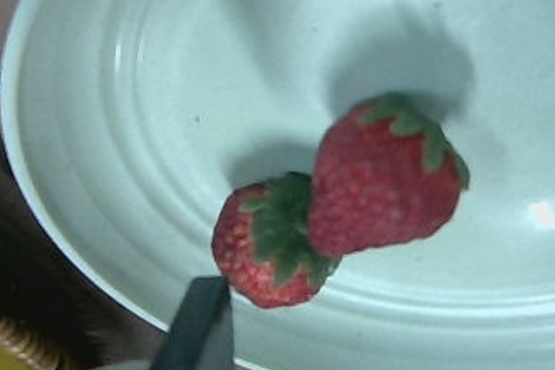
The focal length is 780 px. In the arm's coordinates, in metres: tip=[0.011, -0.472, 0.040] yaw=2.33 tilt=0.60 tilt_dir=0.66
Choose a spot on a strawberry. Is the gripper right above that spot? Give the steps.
Strawberry: pixel (389, 174)
Where the gripper would land: (415, 240)
Gap right in the picture: about -0.005 m
Gap up in the picture: about 0.016 m
Picture right, in the arm's axes = (cos(yaw), sin(yaw)) = (cos(2.33), sin(2.33)) = (-0.688, 0.725)
Picture up, in the arm's axes = (-sin(yaw), cos(yaw)) = (-0.725, -0.688)
Move = gap right * picture right + gap up * picture up = -0.005 * (-0.688, 0.725) + 0.016 * (-0.725, -0.688) = (-0.008, -0.015) m
New position = tip + move = (0.011, -0.472) + (-0.008, -0.015) = (0.003, -0.487) m
Distance to move = sqrt((-0.008)^2 + (-0.015)^2) = 0.017 m
Lined up (within 0.02 m)? 0.017 < 0.02, so yes
